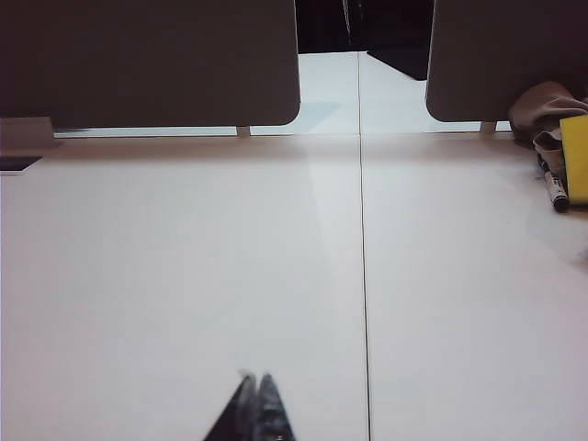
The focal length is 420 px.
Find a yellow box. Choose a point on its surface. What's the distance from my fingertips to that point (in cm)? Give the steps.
Where the fingertips would meet: at (260, 381), depth ≈ 9.6 cm
Yellow box: at (574, 128), depth ≈ 47.5 cm
Ahead = object depth - fingertip depth = 47.5 - 9.6 = 37.9 cm
Right of the fingertips ≈ 32.1 cm
Down from the fingertips ≈ -14.0 cm
Distance = √(ahead² + right² + down²) = √(37.9² + 32.1² + (-14.0)²) = 51.6 cm
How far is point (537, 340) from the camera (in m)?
0.317
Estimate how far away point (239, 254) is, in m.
0.432
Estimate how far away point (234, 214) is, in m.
0.503
